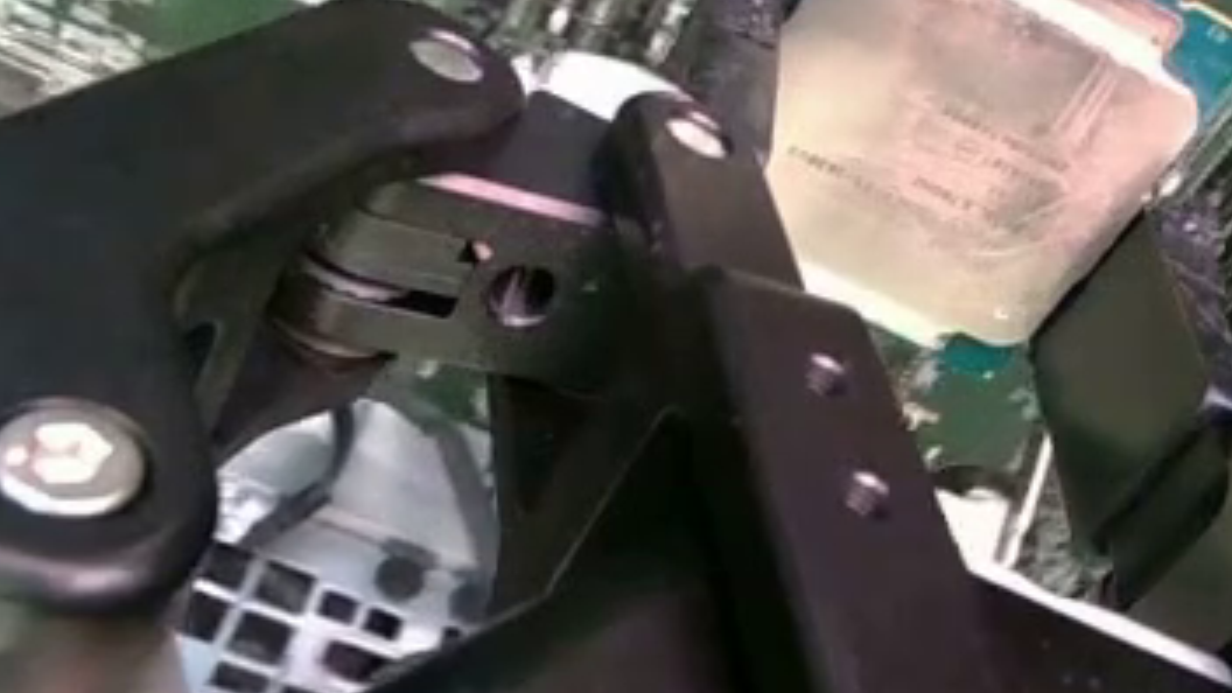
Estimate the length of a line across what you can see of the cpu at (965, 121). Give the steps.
Physical size: about 4.2 cm
Edge pixels: (785, 23), (1132, 212)
Apparent size = sqrt((1132 - 785)^2 + (212 - 23)^2) = 395 px
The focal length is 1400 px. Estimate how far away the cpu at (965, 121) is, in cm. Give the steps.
Depth = focal length * physical size / apparent size = 1400 * 4.2 / 395 = 14.9 cm
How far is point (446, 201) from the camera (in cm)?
9.8
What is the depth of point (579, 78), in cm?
12.0
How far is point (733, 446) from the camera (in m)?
0.079
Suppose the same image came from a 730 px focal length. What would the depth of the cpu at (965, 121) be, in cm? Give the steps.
Depth = focal length * physical size / apparent size = 730 * 4.2 / 395 = 7.8 cm
